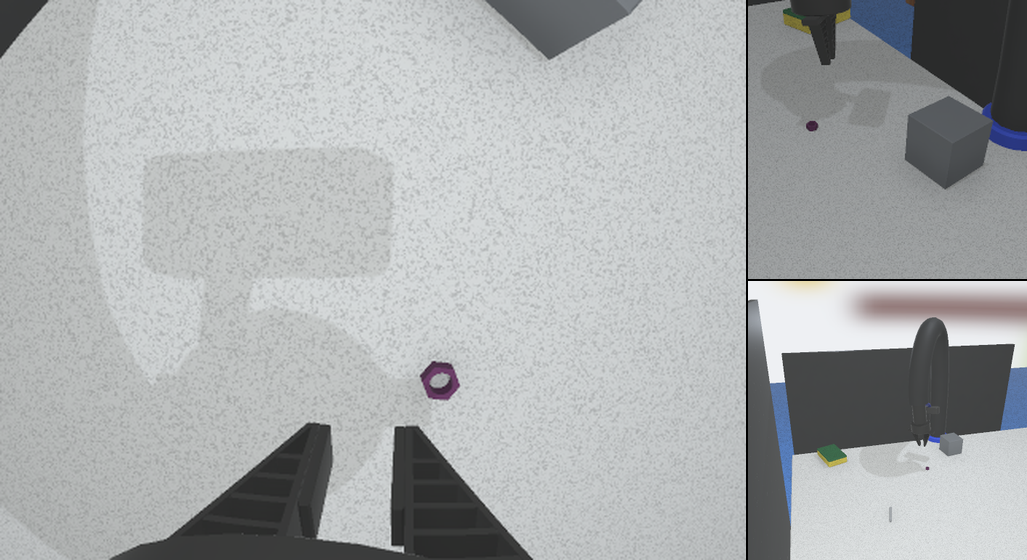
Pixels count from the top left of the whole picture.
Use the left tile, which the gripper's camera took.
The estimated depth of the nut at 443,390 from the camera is 0.190 m.
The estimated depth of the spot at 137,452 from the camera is 0.196 m.
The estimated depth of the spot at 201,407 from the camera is 0.192 m.
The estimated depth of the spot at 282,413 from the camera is 0.193 m.
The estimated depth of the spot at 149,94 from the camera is 0.168 m.
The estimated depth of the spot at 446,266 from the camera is 0.184 m.
